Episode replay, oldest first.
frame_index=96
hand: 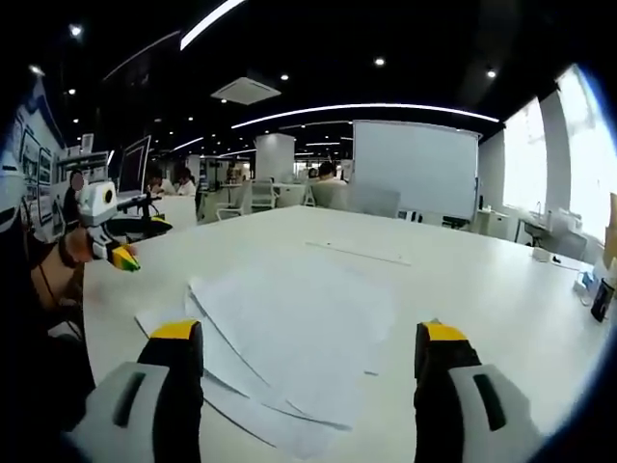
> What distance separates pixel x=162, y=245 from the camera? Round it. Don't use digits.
fifty centimetres
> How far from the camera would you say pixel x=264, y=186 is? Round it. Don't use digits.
three hundred fifty-three centimetres
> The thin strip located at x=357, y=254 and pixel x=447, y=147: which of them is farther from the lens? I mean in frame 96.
pixel x=447, y=147
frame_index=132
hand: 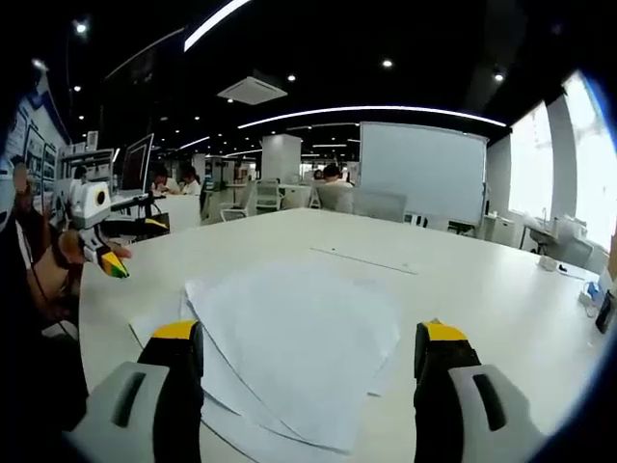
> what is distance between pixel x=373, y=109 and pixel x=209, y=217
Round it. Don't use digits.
three hundred ninety-five centimetres
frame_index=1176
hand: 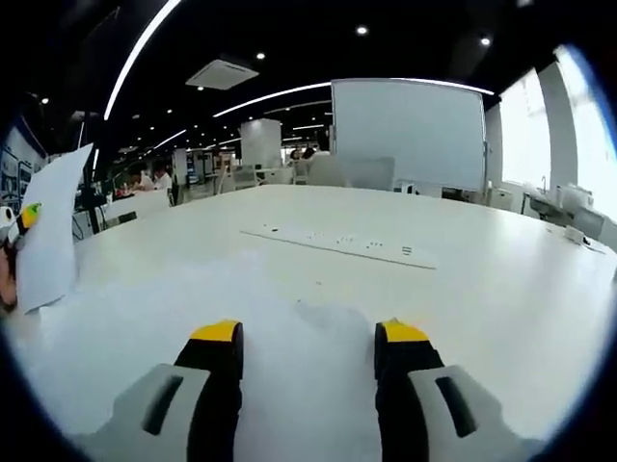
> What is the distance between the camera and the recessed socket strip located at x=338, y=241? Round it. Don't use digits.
twenty-eight centimetres
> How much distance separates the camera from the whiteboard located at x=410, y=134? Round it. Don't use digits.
eighty-eight centimetres
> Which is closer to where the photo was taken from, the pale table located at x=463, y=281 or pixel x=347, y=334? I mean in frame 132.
pixel x=347, y=334
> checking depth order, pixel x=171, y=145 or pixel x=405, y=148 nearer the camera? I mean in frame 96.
pixel x=405, y=148
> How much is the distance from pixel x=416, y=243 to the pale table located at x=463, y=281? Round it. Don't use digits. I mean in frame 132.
twenty-nine centimetres
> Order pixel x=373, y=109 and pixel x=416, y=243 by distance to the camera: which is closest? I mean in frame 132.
pixel x=416, y=243
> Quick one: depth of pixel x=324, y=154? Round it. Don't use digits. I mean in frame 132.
four hundred seventy-eight centimetres
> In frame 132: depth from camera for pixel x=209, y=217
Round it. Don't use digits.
two hundred seventy-seven centimetres
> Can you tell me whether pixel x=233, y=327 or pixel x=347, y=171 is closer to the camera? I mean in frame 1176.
pixel x=233, y=327
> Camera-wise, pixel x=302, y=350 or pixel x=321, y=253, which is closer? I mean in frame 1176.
pixel x=302, y=350
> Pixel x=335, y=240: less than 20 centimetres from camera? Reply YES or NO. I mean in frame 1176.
NO
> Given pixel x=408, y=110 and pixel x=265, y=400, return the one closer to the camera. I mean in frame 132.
pixel x=265, y=400
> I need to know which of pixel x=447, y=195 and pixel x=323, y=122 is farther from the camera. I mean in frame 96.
pixel x=323, y=122
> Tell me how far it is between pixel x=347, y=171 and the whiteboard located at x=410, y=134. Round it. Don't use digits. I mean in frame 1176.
forty-two centimetres
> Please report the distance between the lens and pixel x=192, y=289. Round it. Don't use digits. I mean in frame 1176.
seventeen centimetres
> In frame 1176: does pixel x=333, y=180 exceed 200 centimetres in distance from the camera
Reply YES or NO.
NO
